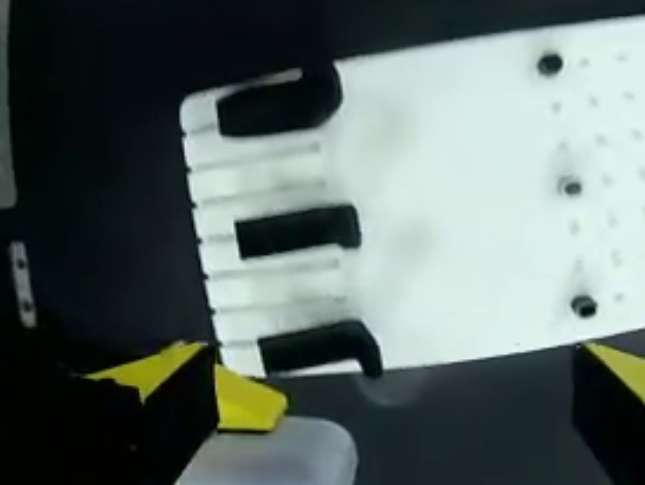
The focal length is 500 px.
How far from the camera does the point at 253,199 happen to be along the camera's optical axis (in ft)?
0.866

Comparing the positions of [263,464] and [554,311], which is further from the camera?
[554,311]

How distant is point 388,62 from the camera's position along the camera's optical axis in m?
0.235

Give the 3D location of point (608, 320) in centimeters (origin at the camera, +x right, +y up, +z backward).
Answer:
(14.2, -4.4, -22.2)

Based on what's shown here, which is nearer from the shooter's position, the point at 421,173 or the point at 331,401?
the point at 421,173

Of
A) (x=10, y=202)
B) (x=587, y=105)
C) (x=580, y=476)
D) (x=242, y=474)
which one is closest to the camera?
(x=242, y=474)

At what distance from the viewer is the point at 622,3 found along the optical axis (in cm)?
20.0

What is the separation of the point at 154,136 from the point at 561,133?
8.93 inches

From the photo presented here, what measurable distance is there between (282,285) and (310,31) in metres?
0.135

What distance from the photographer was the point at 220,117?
0.774ft

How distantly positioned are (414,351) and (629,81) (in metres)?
0.176

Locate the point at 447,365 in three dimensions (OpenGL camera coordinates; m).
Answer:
(0.064, -0.067, -0.255)

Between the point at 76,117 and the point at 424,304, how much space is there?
0.250m

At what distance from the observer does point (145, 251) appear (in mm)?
297

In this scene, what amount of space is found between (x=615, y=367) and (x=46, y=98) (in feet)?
1.189

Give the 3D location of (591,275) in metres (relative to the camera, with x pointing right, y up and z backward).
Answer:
(0.131, -0.019, -0.222)

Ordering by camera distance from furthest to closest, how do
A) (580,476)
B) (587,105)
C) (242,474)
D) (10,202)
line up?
(10,202) → (580,476) → (587,105) → (242,474)

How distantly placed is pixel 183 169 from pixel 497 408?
0.221 m

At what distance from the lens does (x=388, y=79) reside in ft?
0.774

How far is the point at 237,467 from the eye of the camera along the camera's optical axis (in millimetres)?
122

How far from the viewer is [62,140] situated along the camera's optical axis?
30.7cm

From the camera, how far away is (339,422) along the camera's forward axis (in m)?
0.279
